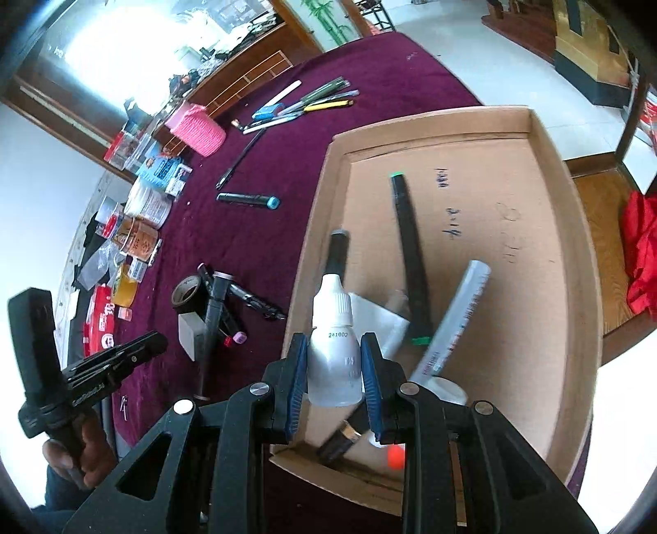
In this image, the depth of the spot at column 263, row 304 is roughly 250 millimeters.
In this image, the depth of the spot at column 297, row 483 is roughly 175 millimeters.
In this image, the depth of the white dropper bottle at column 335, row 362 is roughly 112 millimeters.
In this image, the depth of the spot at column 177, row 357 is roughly 316 millimeters.
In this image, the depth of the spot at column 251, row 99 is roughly 498 millimeters.
